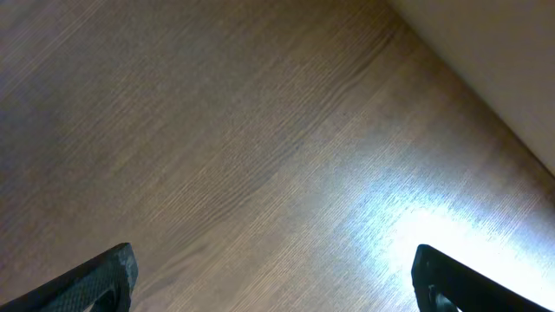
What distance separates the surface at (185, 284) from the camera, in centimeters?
32.4

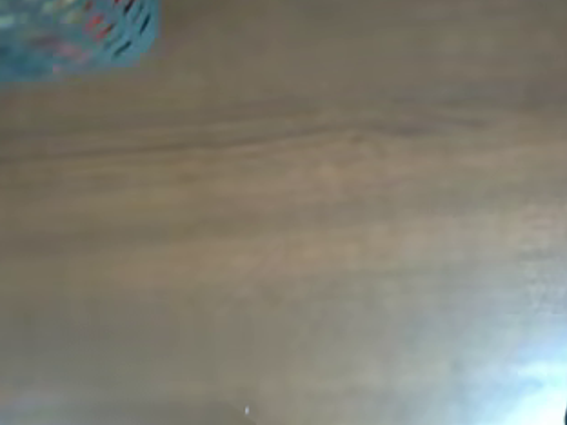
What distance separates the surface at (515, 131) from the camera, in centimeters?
45.0

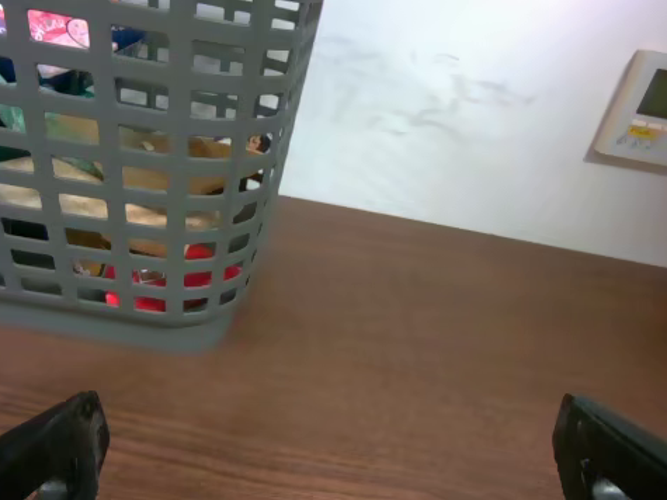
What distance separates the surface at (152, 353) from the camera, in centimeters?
33.5

